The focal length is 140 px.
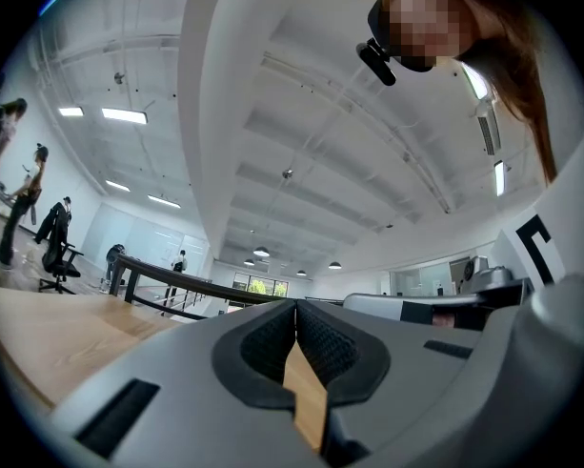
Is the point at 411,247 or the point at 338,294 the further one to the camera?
the point at 338,294

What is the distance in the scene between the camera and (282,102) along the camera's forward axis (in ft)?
6.13

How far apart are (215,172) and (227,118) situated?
0.89 m

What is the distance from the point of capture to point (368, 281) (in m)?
5.83

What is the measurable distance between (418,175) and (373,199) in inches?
57.51

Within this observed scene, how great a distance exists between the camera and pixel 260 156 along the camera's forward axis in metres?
3.04

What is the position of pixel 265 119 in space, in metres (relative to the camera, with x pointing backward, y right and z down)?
(-2.197, -0.501, -2.096)

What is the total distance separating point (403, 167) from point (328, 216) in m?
2.81

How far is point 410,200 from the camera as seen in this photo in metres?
3.50

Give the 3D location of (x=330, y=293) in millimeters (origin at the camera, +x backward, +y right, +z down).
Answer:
(-6239, 1738, 2730)

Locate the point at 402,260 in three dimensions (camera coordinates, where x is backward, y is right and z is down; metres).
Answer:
(-4.625, 4.191, 1.043)

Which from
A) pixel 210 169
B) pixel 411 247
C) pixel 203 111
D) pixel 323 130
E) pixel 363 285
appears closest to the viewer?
pixel 203 111

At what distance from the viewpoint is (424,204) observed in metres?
3.47

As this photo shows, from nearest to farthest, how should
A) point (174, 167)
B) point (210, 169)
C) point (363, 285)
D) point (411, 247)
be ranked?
1. point (210, 169)
2. point (174, 167)
3. point (411, 247)
4. point (363, 285)

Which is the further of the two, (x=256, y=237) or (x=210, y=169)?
(x=256, y=237)

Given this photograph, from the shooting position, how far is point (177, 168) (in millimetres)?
3342

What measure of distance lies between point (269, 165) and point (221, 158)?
143.3 centimetres

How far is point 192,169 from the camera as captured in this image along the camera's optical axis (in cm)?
147.6

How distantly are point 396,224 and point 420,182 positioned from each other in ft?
7.93

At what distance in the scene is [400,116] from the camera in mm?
1556

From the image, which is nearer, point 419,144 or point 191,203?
point 419,144

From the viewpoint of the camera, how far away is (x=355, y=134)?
2.22 meters

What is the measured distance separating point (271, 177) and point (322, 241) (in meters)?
3.87
